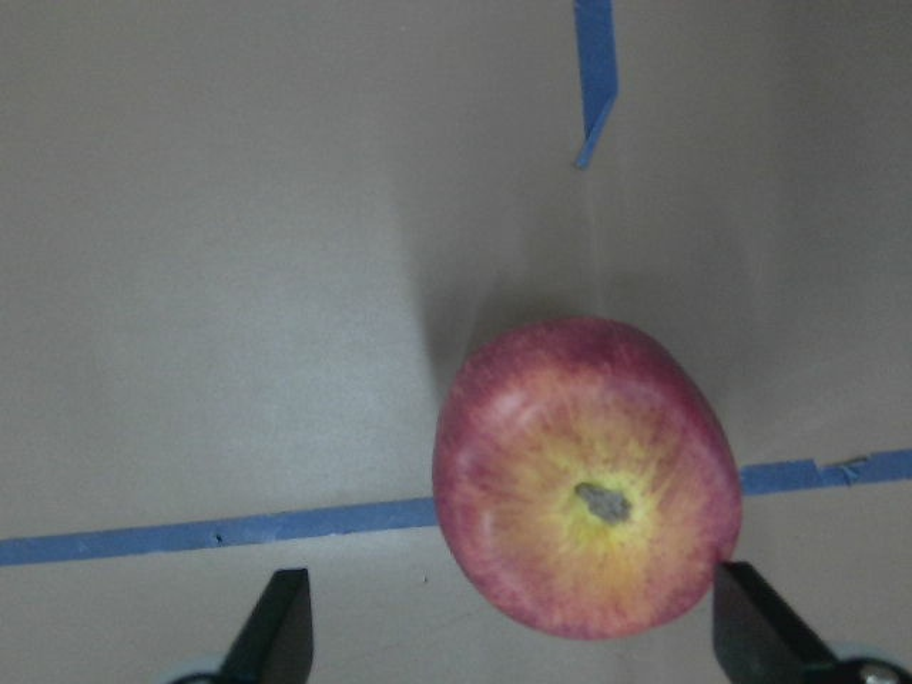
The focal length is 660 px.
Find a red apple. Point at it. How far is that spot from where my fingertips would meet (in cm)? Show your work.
Where the fingertips would meet: pixel (507, 580), depth: about 16.0 cm
Red apple: pixel (587, 490), depth: about 14.0 cm
Ahead = object depth - fingertip depth = 14.0 - 16.0 = -2.0 cm
Right of the fingertips: about 1.5 cm
Down from the fingertips: about -2.6 cm
Distance = sqrt(ahead^2 + right^2 + down^2) = sqrt((-2.0)^2 + 1.5^2 + (-2.6)^2) = 3.6 cm
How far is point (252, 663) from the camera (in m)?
0.11
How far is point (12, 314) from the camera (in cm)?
20.9
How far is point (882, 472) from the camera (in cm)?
19.8
